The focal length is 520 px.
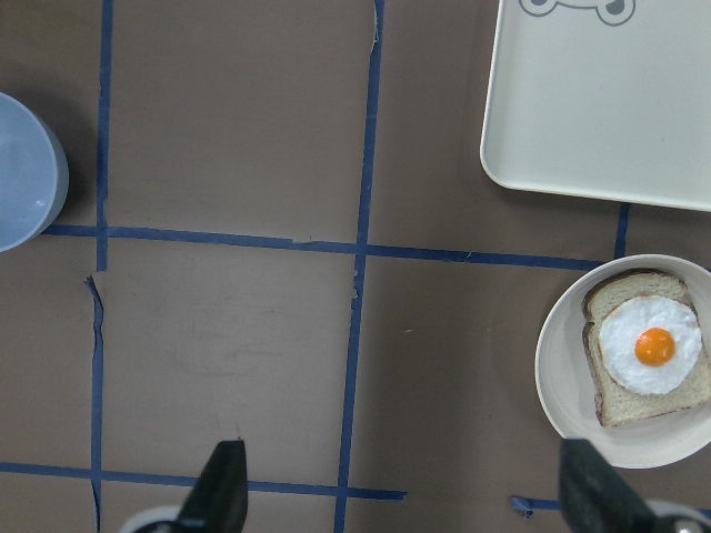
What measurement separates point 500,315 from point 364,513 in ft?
0.76

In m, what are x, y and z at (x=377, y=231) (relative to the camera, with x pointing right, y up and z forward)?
(0.017, 0.034, 0.474)

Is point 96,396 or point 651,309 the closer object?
point 651,309

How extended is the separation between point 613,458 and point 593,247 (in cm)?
19.6

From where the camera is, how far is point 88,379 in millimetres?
487

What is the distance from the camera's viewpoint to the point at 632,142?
1.524 feet

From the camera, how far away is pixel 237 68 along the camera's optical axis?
1.506ft

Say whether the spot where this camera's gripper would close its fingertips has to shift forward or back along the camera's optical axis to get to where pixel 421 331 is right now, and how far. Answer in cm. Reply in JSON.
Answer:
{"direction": "forward", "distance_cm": 32.3}

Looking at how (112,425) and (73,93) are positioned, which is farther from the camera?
(112,425)

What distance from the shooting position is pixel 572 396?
48.4 centimetres

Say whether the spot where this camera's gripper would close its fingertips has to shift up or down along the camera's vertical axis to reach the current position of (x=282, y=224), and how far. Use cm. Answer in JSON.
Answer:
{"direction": "up", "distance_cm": 9.8}

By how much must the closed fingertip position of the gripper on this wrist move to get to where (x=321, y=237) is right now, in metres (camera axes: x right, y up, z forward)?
(-0.046, 0.087, 0.314)

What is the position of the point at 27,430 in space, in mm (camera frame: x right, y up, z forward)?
(-318, -155, 492)

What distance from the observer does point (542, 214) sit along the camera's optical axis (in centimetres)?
47.3

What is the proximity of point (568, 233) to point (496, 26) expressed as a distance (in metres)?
0.20

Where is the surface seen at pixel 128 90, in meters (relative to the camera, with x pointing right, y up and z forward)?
(-0.206, 0.160, 0.461)

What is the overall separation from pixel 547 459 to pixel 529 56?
0.38 metres

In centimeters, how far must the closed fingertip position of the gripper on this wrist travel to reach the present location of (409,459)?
36.0

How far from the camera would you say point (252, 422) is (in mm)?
492

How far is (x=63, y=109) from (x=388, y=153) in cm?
29.5

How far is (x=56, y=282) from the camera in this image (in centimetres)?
47.8

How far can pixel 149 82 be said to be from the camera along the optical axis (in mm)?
460

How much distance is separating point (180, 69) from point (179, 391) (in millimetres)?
296

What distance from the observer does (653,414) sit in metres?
0.47

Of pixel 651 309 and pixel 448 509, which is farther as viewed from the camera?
pixel 448 509
